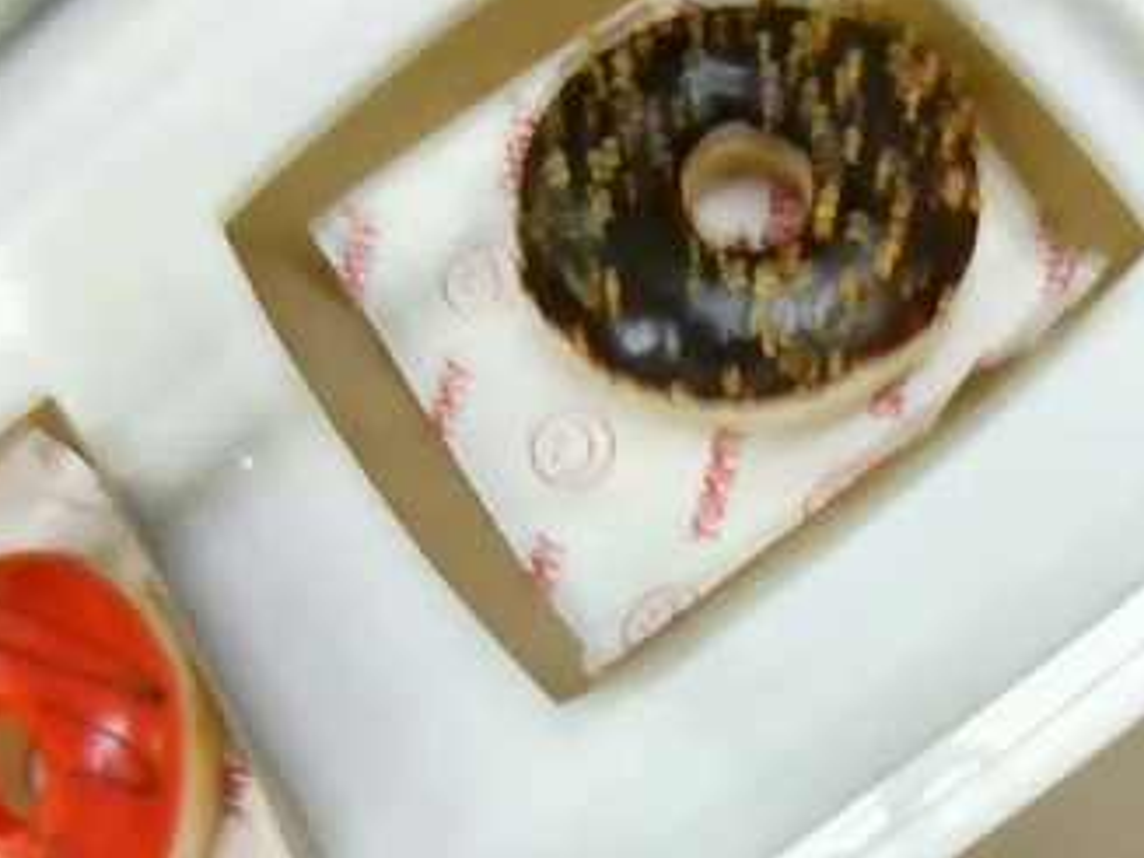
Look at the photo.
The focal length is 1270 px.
> how far away is the red-iced donut seen at (50, 737) from the chocolate donut seen at (809, 89)
roughly 0.20 metres
> For a two-finger grasp, how wide is the chocolate donut seen at (809, 89)?
roughly 0.09 metres
> What's the camera depth reading for the chocolate donut seen at (809, 89)?
roughly 0.24 metres
> What is the depth value of the red-iced donut seen at (50, 737)?
roughly 0.24 metres
